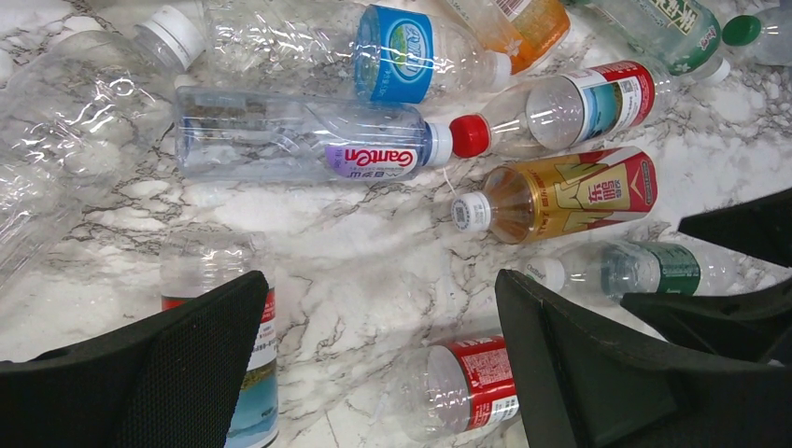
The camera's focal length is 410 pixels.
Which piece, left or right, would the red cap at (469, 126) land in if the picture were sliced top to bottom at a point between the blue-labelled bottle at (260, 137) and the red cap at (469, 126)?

right

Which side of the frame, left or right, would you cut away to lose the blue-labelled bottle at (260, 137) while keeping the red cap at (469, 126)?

left

